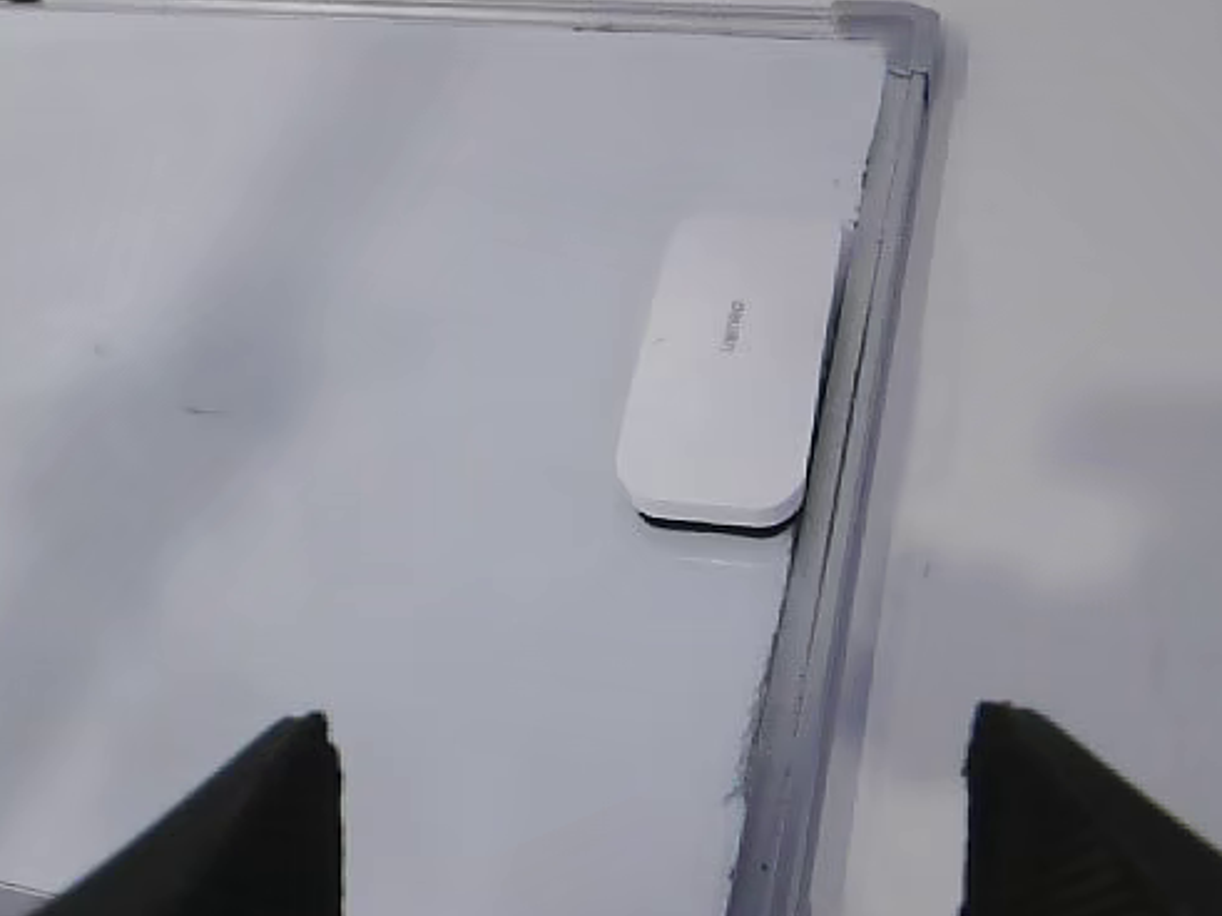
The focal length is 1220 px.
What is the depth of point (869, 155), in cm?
50.7
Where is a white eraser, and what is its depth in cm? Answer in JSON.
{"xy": [715, 434], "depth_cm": 40.5}
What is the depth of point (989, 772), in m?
0.11
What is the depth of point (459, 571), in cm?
41.5
